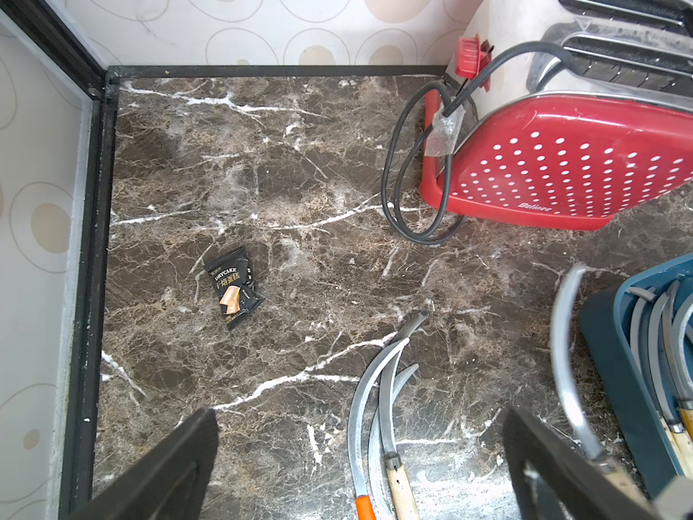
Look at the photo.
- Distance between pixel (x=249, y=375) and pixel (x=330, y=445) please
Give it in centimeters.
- 11.9 cm.
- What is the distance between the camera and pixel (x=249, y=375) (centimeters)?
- 34.5 cm.
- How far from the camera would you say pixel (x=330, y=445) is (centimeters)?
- 33.3 cm.
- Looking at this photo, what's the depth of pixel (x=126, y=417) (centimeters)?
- 32.8 cm.
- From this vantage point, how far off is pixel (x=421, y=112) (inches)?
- 17.4 in.
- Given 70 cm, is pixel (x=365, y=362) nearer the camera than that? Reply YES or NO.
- YES.
